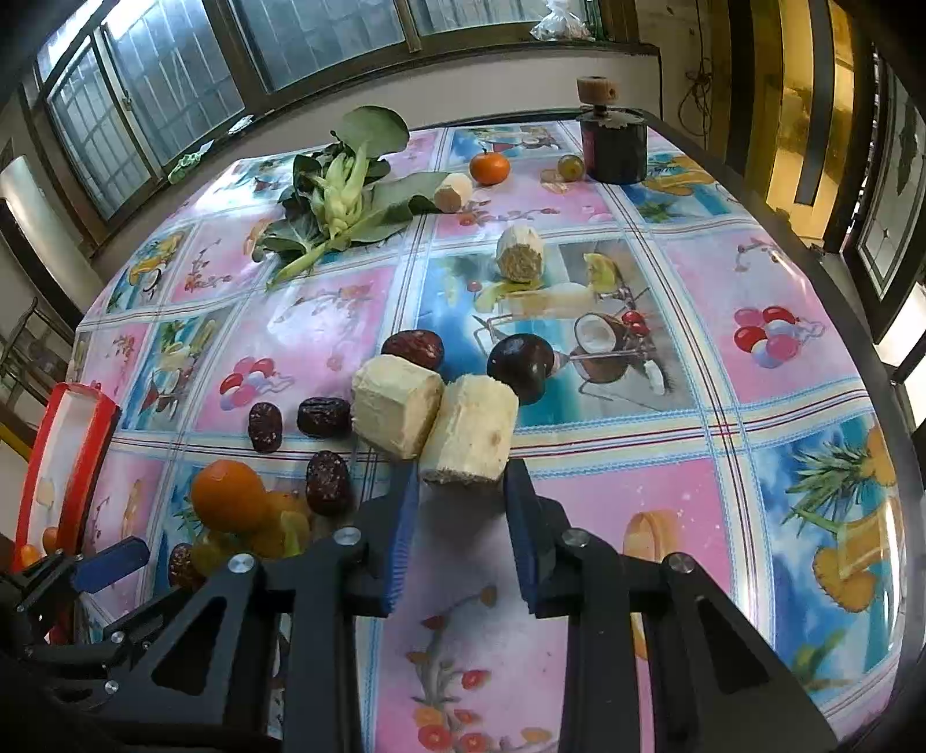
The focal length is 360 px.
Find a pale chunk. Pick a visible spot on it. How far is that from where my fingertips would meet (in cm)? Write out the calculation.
Where the fingertips would meet: at (461, 480), depth: about 12.9 cm
Pale chunk: at (397, 395), depth: about 11.2 cm
Forward = object depth - fingertip depth = 11.2 - 12.9 = -1.7 cm
Right of the fingertips: about -2.1 cm
Down from the fingertips: about -3.2 cm
Distance = sqrt(forward^2 + right^2 + down^2) = sqrt((-1.7)^2 + (-2.1)^2 + (-3.2)^2) = 4.2 cm
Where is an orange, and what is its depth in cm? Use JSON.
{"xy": [226, 492], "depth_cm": 10.9}
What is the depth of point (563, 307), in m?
0.159
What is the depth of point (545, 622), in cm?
8.9
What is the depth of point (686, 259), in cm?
16.0
